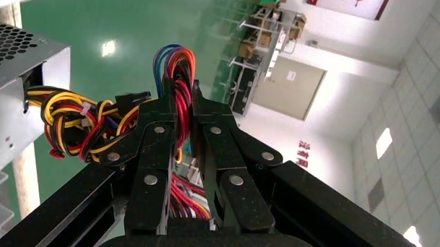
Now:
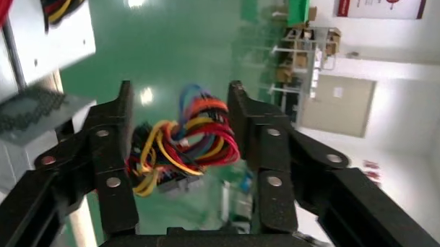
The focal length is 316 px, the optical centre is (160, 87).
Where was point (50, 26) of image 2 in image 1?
out of view
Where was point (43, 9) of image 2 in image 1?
out of view
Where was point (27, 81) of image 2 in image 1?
out of view
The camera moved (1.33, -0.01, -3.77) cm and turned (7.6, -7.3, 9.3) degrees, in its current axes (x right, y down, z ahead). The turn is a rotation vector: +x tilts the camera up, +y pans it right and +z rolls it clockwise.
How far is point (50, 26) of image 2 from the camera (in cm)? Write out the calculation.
In image 1: out of view, so can't triangulate
Depth by eye ≈ 26.4 cm
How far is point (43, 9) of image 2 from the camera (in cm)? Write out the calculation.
In image 1: out of view, so can't triangulate
Depth by eye ≈ 25.5 cm
